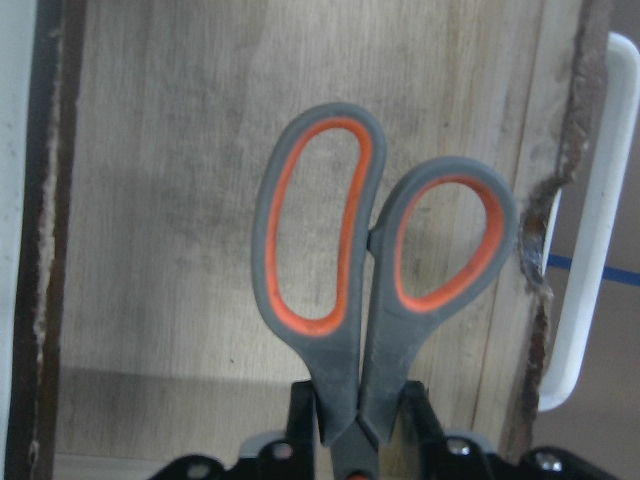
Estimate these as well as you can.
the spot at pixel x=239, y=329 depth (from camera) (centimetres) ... 24
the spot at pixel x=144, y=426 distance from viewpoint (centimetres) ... 24
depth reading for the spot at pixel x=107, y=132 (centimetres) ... 22
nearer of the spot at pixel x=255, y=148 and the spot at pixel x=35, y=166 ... spot at pixel x=35, y=166
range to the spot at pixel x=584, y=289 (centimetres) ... 21
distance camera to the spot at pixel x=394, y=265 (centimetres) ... 14
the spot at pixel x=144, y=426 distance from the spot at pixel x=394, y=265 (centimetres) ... 18
